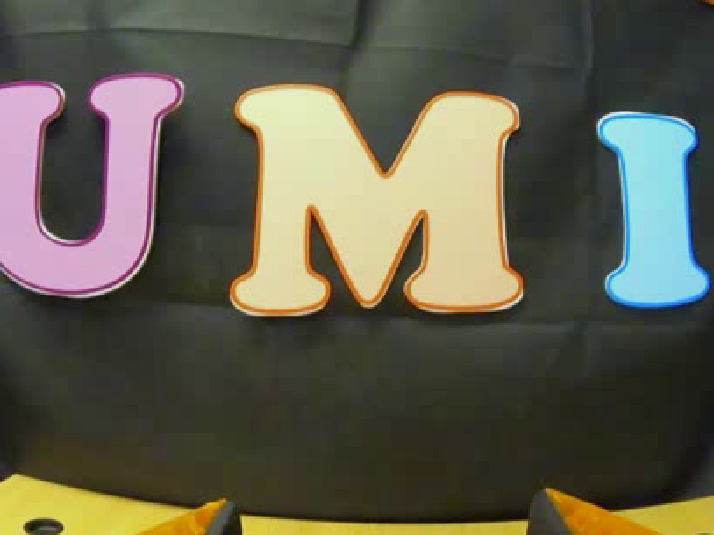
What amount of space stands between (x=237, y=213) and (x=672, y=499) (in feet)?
2.56

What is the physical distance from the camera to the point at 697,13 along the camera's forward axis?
63.8 cm

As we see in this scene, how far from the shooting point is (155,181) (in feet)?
2.04

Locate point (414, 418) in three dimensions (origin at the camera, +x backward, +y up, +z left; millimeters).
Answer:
(-660, -210, -69)

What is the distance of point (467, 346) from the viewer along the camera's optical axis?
25.68 inches

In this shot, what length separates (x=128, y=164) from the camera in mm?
612

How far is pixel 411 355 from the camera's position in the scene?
2.141 feet

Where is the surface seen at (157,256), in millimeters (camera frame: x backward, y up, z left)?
(-632, 14, 236)

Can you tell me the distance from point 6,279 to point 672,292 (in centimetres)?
86.6

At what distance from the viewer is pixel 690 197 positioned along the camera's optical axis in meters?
0.65

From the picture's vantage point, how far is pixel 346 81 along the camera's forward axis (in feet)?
2.10

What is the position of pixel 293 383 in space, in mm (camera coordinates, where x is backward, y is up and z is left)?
(-655, -157, 76)

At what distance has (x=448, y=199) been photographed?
644mm

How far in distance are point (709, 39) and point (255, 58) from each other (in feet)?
2.10

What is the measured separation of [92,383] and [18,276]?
180 millimetres

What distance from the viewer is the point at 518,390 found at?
658 mm

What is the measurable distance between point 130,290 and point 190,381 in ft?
0.47

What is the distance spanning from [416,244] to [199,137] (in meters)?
0.29
